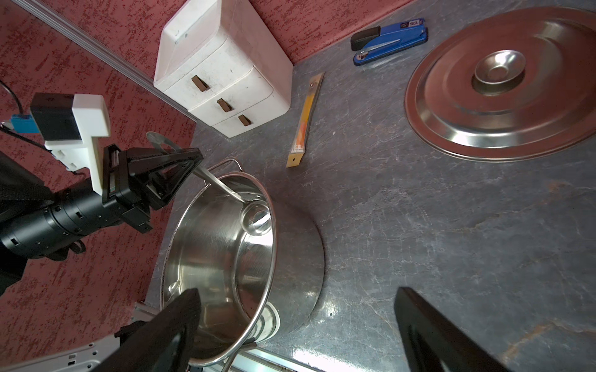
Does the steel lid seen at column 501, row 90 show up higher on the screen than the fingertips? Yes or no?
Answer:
Yes.
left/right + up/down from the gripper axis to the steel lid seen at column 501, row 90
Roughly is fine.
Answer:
Go 0.31 meters to the right and 0.06 meters up.
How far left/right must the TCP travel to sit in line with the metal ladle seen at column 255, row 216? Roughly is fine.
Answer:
Roughly 0.10 meters to the left for the metal ladle seen at column 255, row 216.
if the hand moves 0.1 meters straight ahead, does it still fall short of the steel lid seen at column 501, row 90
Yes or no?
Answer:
yes
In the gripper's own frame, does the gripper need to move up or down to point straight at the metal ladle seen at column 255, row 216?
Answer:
For pointing at the metal ladle seen at column 255, row 216, the required vertical shift in the gripper's frame is down.
